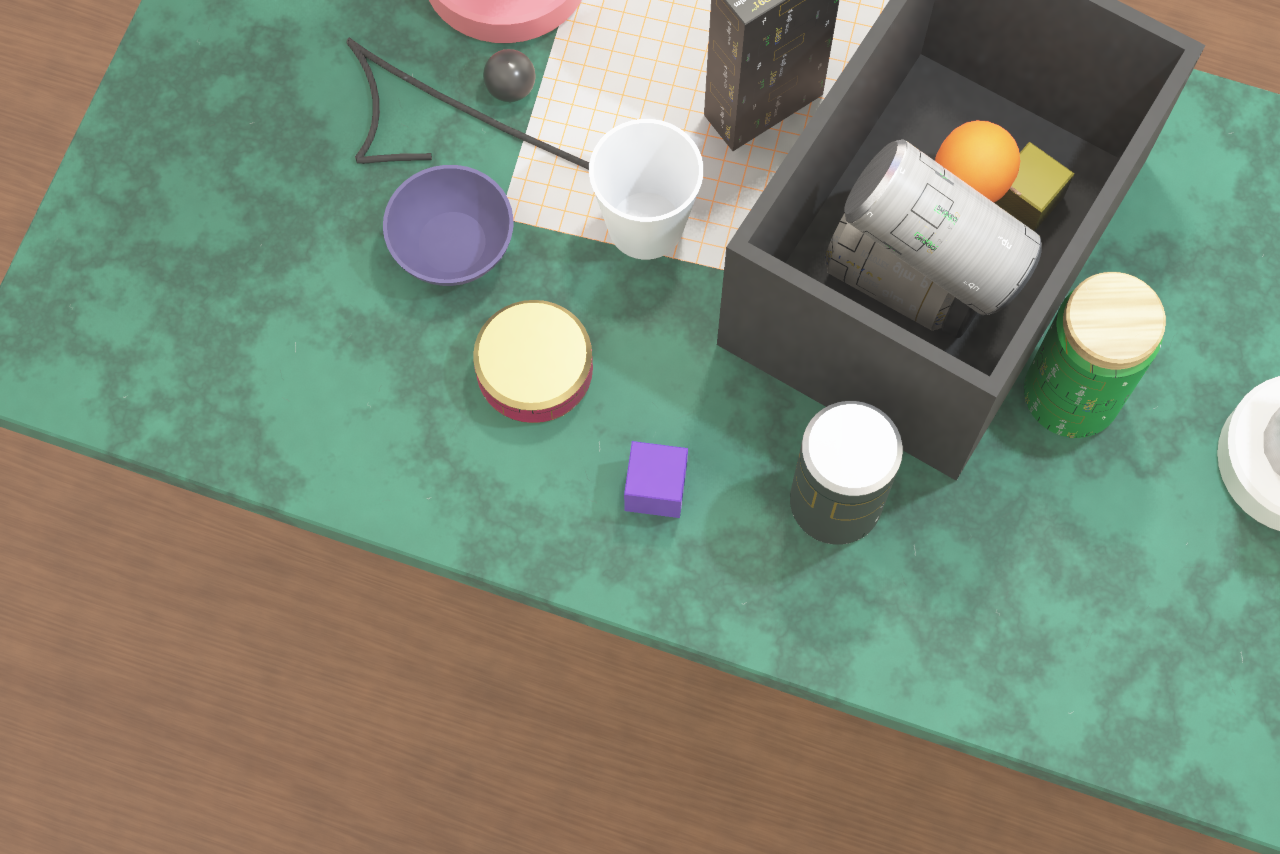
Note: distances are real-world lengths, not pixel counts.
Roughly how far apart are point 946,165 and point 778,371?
0.617 feet

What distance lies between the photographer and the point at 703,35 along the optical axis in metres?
1.550

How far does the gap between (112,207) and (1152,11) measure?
141.9cm

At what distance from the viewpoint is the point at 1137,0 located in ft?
7.972

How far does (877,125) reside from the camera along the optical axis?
152.0 cm

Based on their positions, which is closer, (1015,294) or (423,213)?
(1015,294)

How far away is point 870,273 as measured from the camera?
141.0 centimetres

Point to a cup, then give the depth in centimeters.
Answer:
(646, 185), 149.1 centimeters

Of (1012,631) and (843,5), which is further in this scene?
(843,5)

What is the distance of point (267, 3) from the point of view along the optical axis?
5.118 feet

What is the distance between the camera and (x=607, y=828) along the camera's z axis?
2.092 meters

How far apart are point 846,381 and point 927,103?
27.0 centimetres

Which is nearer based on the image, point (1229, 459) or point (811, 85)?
point (1229, 459)

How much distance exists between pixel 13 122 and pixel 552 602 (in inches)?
50.66

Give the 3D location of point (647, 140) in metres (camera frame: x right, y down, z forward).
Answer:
(0.005, -0.207, 1.441)

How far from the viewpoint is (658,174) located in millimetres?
1476

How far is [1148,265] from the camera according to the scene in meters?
1.484

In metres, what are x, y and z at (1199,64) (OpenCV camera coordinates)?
(0.674, -0.437, 2.400)
